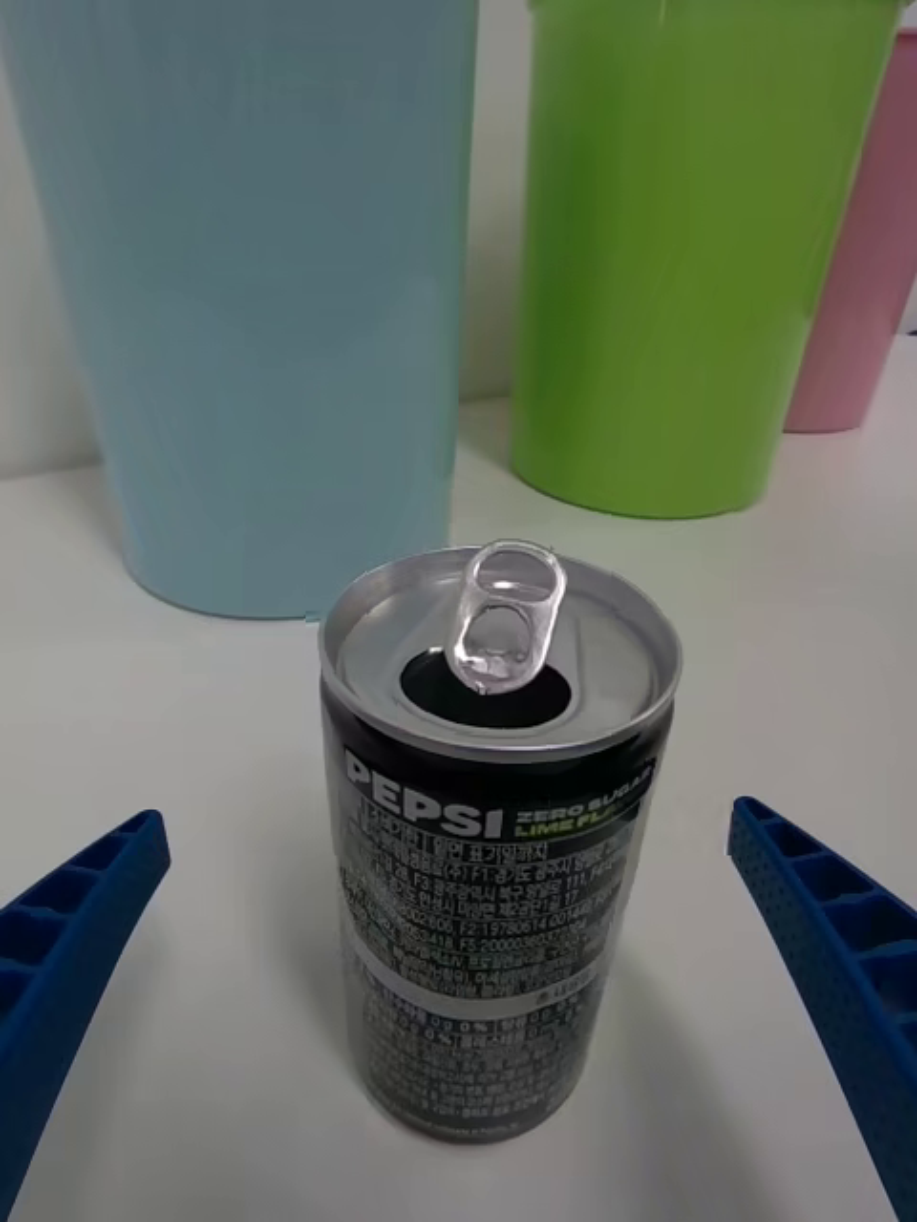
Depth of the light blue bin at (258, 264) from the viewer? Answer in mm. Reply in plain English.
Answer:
Roughly 224 mm from the viewpoint.
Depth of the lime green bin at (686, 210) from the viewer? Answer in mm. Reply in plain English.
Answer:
Roughly 311 mm from the viewpoint.
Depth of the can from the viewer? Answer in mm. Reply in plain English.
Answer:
Roughly 91 mm from the viewpoint.
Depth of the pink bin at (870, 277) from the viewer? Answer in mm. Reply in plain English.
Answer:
Roughly 453 mm from the viewpoint.
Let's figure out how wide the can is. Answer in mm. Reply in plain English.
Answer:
47 mm or so.
